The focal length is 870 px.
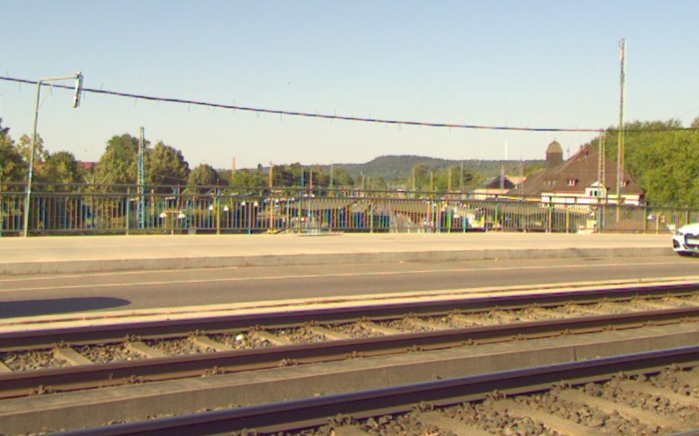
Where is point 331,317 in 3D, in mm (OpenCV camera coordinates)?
(-212, 991, 9121)

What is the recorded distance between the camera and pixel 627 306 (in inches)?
386

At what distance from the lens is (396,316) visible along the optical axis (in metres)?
9.46

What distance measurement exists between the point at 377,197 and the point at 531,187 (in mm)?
6629

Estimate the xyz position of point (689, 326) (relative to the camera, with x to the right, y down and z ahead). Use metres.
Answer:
(3.16, 0.97, 8.80)

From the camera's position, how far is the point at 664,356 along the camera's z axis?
7461 mm

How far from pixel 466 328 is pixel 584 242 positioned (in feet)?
56.5

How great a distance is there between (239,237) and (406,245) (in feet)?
13.0

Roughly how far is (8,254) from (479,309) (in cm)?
870

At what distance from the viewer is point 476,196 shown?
28.7 metres

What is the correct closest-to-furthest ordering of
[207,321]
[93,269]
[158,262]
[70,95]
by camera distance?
[207,321]
[93,269]
[158,262]
[70,95]

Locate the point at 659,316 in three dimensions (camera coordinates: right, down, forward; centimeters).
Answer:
(293, 90, 890)

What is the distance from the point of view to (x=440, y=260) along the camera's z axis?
60.5 feet

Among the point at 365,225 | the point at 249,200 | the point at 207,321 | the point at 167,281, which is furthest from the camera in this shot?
the point at 365,225

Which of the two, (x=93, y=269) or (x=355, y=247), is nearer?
(x=93, y=269)

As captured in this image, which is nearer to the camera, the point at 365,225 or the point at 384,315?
the point at 384,315

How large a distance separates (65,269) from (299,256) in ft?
18.5

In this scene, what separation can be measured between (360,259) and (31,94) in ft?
27.2

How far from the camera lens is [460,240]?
72.2 ft

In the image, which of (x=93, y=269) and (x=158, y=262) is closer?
(x=93, y=269)

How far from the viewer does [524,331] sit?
344 inches

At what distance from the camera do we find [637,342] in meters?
8.27

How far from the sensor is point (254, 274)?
1445 cm
